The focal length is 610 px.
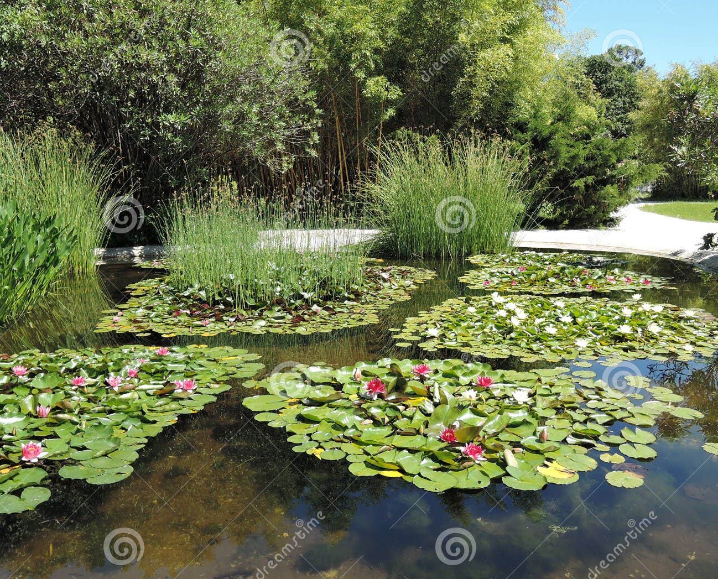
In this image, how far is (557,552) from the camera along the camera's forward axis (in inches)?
74.3

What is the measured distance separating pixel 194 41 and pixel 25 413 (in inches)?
234

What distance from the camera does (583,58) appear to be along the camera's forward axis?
23.4m

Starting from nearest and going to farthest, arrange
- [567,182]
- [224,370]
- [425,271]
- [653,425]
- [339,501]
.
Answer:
[339,501], [653,425], [224,370], [425,271], [567,182]

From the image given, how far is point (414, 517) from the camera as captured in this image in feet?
6.94

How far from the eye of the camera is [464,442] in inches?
97.0

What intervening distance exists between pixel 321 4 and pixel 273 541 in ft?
31.8

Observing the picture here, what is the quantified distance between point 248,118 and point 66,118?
2287 mm

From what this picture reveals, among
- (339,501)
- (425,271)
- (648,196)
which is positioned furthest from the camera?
(648,196)

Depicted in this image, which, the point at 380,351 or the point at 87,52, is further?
the point at 87,52

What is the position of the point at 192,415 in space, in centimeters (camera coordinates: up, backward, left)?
(-61, -298, 81)

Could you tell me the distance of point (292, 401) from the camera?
9.92 feet

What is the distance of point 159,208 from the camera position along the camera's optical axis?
8857mm

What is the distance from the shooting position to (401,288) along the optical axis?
19.1ft

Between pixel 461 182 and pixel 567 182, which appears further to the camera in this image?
pixel 567 182

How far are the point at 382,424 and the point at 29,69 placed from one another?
279 inches

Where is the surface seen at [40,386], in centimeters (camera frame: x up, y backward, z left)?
(-48, -302, 156)

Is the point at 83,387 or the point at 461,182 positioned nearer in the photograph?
the point at 83,387

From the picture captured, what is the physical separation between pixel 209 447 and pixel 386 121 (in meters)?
9.44

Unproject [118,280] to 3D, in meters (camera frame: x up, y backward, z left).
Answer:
(0.10, -6.63, 2.57)

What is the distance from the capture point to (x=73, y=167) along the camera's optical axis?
6.76 m

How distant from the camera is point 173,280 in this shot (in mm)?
5637

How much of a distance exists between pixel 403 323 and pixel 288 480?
2.39 metres
